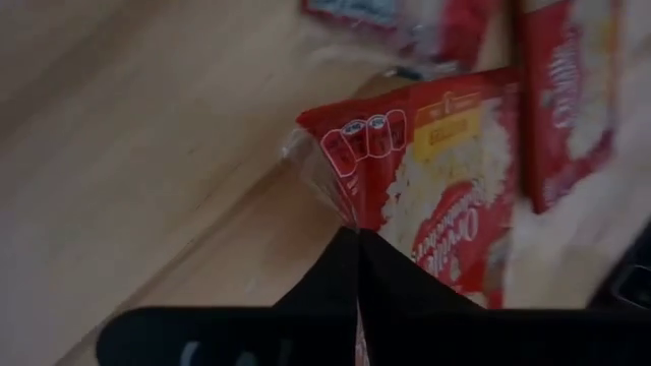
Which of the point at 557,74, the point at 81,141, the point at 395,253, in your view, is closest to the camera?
the point at 395,253

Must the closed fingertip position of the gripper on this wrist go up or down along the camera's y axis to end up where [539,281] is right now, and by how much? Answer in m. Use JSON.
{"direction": "down", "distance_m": 0.061}

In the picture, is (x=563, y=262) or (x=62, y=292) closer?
(x=62, y=292)

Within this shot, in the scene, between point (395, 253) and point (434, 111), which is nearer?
point (395, 253)

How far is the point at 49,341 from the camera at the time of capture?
0.113 m

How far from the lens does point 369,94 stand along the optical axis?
0.501ft

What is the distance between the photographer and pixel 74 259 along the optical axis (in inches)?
4.37

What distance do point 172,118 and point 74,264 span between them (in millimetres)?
60

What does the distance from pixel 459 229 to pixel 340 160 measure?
0.094 meters

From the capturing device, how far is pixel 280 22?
0.127m

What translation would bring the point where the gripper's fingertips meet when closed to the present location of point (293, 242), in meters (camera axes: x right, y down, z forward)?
(-0.026, 0.007, 0.042)

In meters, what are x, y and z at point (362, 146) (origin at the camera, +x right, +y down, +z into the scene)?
(0.011, -0.013, 0.105)

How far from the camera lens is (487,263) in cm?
19.8

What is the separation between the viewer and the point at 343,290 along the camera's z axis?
0.213ft

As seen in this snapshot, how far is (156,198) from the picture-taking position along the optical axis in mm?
120

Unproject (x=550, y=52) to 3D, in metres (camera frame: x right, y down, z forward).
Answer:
(0.131, -0.078, 0.191)

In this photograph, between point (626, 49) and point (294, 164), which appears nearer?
point (294, 164)

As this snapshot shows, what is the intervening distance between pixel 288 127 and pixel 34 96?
0.269ft

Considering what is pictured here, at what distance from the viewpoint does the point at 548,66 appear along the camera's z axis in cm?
19.3

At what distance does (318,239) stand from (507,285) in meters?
0.177

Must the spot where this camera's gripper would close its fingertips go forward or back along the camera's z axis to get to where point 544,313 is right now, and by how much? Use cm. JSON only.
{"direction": "back", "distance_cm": 7.4}

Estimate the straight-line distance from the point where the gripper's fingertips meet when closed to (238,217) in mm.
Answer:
54

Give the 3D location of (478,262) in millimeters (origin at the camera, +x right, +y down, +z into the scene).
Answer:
(87, 44, 188)

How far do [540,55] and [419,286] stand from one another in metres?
0.186

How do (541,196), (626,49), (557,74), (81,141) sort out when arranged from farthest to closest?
1. (626,49)
2. (541,196)
3. (557,74)
4. (81,141)

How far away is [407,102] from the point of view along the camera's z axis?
0.122m

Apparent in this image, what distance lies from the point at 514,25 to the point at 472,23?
0.153 ft
